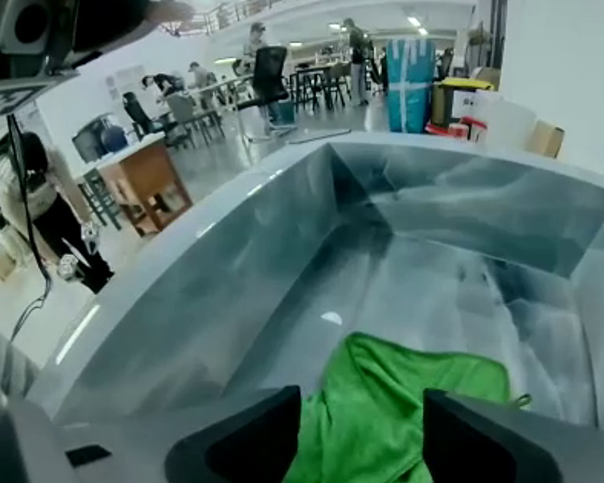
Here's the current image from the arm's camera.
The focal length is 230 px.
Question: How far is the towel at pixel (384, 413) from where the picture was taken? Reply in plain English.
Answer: Along the camera's viewing axis, the towel at pixel (384, 413) is 0.128 m out.

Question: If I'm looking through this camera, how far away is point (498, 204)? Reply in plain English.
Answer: The camera is separated from point (498, 204) by 0.193 m.

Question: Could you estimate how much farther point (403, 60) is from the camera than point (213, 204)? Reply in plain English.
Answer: The difference in camera distance, point (403, 60) minus point (213, 204), is 1.452 m.

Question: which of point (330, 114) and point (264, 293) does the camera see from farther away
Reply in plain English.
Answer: Depth comparison of point (330, 114) and point (264, 293): the farther is point (330, 114).

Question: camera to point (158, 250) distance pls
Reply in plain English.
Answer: Measured from the camera, point (158, 250) is 0.157 m away.

